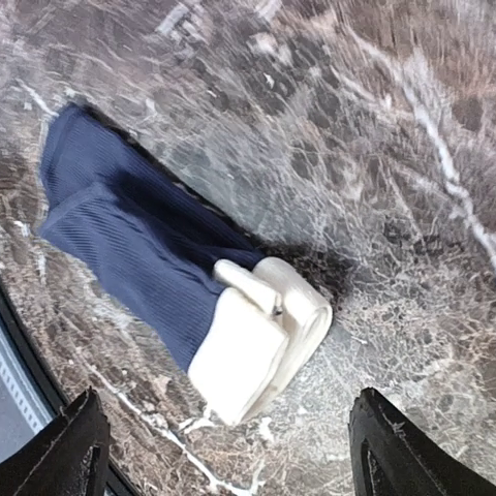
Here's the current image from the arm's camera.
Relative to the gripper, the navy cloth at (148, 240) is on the left.
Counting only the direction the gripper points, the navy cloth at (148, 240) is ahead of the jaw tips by 0.100 m.
